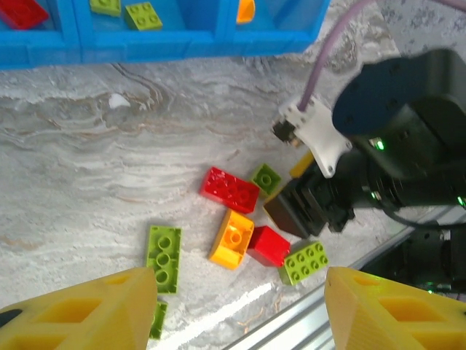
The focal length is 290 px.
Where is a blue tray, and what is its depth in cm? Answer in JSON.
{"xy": [52, 43], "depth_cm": 24.9}
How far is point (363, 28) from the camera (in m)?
0.562
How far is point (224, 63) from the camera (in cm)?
39.4
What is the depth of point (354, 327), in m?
0.071
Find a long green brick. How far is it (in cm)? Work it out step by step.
Location: (164, 244)
Edges: (160, 293), (165, 227)
Span in pixels = √((165 - 160)² + (293 - 227)²) = 66 px
Actual span ≈ 6.3 cm
Distance = focal length · actual span / span in pixels = 290 · 6.3 / 66 = 27.7 cm
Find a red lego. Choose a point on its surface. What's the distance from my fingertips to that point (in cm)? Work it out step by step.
Where the fingertips would meet: pixel (240, 283), depth ≈ 9.3 cm
Red lego: pixel (222, 187), depth ≈ 32.3 cm
Forward = object depth - fingertip depth = 32.3 - 9.3 = 23.0 cm
Right of the fingertips ≈ -1.7 cm
Down from the fingertips ≈ -2.1 cm
Total distance = √(forward² + right² + down²) = √(23.0² + (-1.7)² + (-2.1)²) = 23.2 cm
